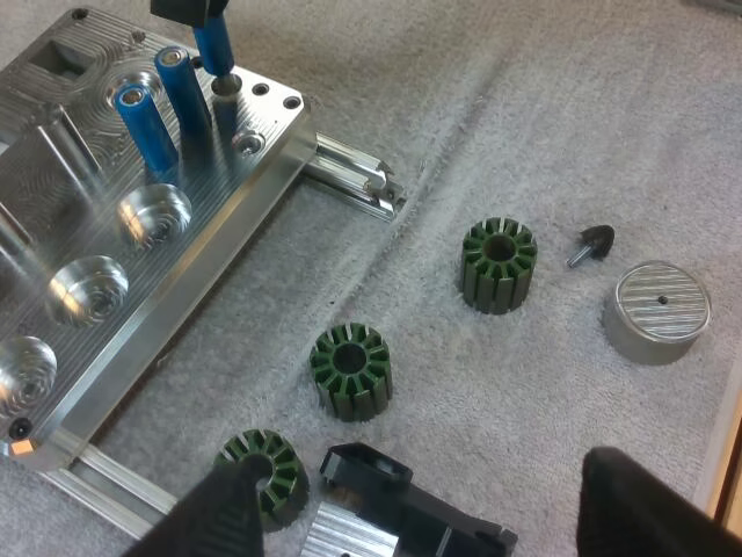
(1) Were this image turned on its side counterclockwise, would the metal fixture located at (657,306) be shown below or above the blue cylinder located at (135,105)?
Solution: above
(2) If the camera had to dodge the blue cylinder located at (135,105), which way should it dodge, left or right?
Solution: right
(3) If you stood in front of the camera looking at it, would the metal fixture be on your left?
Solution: yes
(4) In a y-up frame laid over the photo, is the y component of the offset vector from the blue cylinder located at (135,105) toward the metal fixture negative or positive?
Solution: negative
